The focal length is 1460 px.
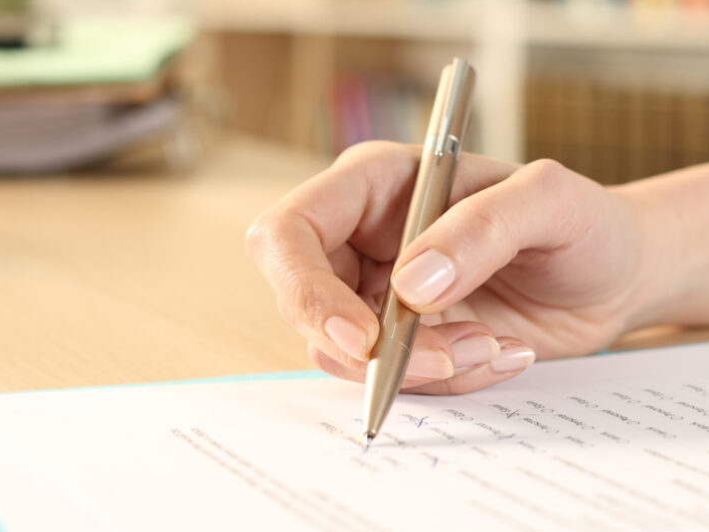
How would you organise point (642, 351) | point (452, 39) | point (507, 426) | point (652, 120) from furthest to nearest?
point (452, 39)
point (652, 120)
point (642, 351)
point (507, 426)

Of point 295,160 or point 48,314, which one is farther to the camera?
point 295,160

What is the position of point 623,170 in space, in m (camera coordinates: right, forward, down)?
(0.57, 3.08, -0.20)

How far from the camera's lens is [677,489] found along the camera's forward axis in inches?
18.3

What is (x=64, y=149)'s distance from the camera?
1.30 m

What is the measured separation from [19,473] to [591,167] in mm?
2742

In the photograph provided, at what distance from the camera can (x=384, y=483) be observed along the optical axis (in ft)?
1.57

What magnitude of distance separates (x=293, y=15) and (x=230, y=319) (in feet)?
10.0

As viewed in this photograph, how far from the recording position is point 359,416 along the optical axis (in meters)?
0.57

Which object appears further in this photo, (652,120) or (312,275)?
(652,120)

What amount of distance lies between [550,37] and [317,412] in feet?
8.76

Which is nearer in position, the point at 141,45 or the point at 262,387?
the point at 262,387

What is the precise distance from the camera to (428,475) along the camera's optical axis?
486mm

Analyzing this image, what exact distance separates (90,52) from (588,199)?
32.2 inches

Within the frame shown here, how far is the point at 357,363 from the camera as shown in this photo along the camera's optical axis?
1.98 feet

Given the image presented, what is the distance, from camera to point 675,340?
732 millimetres

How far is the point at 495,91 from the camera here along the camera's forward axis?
330 cm

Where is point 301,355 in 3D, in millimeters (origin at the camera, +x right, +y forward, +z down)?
(-25, 701, 43)

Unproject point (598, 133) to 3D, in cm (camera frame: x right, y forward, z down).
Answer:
(52, 308, -28)

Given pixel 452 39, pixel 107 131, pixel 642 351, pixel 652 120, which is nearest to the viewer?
pixel 642 351

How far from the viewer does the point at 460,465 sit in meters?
0.50

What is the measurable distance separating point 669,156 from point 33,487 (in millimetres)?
2623

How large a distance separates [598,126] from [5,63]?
195 centimetres
